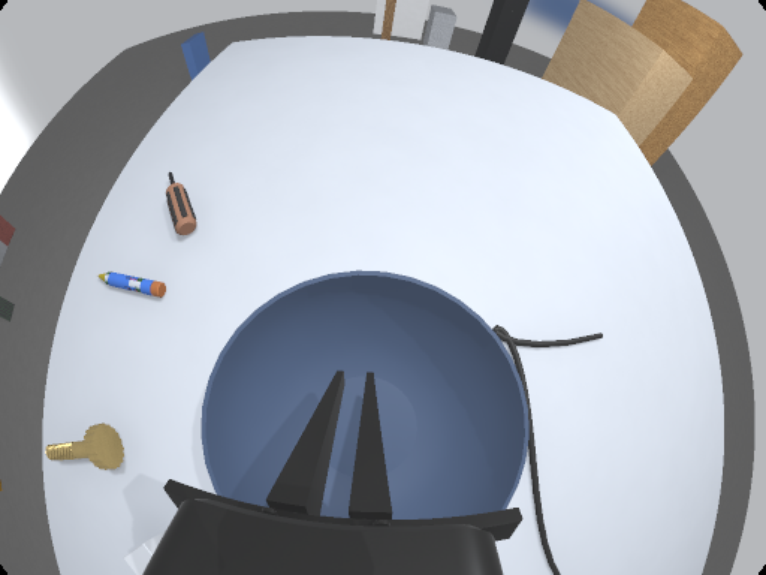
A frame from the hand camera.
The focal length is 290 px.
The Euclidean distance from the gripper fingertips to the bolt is 21.6 cm.
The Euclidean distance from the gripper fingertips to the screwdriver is 21.9 cm.
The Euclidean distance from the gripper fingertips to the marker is 21.6 cm.
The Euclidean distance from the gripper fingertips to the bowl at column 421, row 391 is 6.0 cm.
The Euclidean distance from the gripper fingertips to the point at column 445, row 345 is 6.6 cm.
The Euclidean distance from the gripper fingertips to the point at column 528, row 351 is 15.6 cm.
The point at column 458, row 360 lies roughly 7.2 cm from the fingertips.
